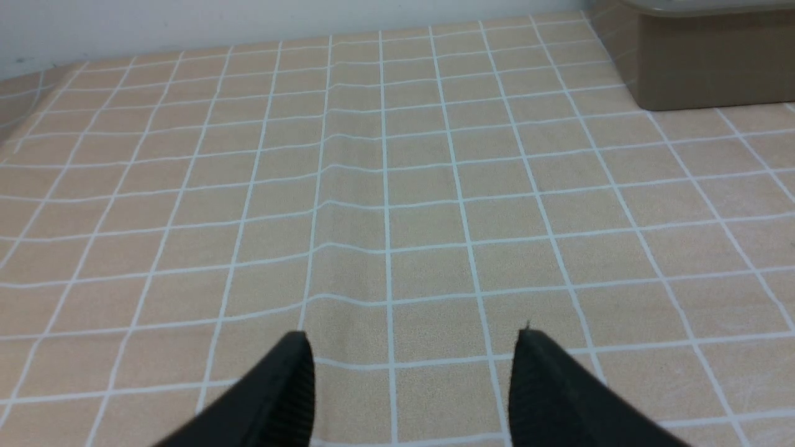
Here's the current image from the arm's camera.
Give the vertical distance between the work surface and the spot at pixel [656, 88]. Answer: It's 23 millimetres up.
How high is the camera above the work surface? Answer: The camera is at 230 millimetres.
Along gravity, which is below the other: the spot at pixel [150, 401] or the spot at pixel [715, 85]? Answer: The spot at pixel [150, 401] is lower.
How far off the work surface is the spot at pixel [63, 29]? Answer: Its height is 27 millimetres.
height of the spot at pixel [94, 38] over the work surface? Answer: It's 15 millimetres up.
